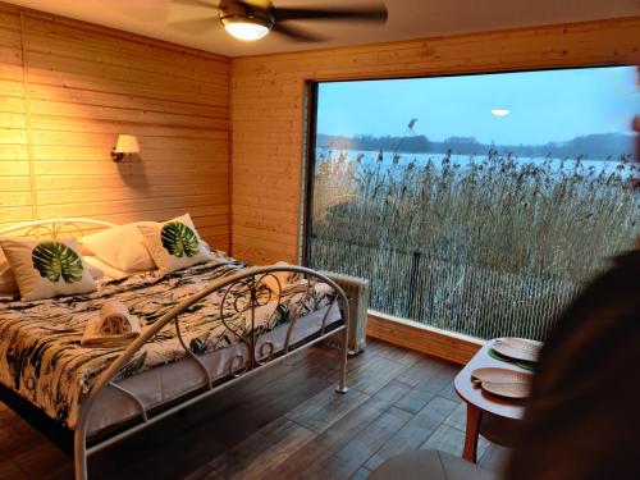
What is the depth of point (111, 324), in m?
2.160
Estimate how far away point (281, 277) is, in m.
2.973
